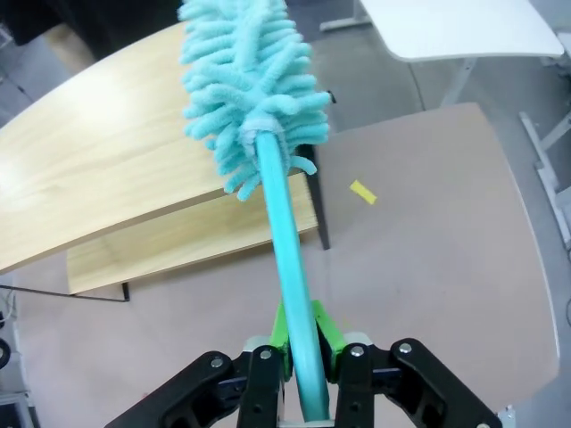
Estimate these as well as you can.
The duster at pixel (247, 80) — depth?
I'd estimate 14.7 cm.

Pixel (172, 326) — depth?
I'd estimate 54.7 cm.

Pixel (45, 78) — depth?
I'd estimate 211.3 cm.

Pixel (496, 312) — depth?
I'd estimate 46.7 cm.

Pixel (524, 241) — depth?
I'd estimate 48.8 cm.

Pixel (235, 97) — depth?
I'd estimate 14.5 cm.

